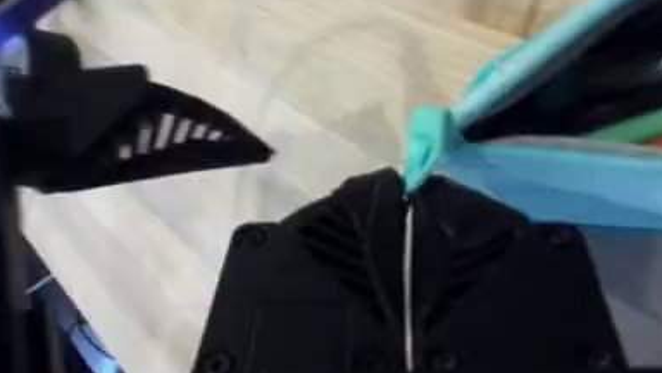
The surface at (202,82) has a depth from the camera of 0.499 m.
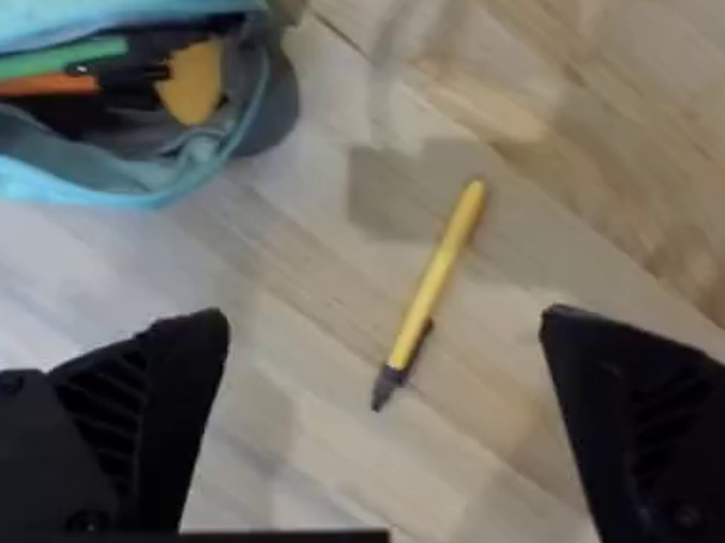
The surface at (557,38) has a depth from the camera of 0.296 m.
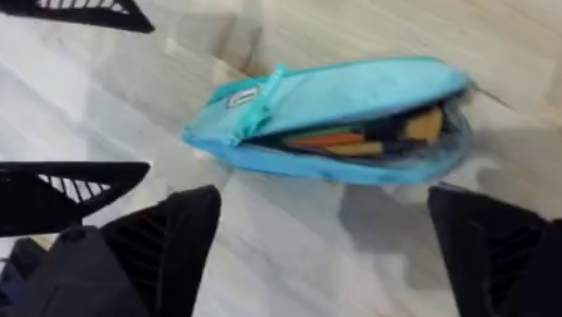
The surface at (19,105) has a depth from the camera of 0.558 m.
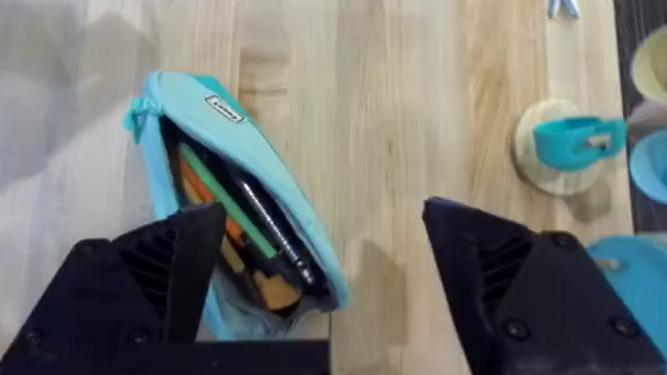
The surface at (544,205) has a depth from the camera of 0.441 m.
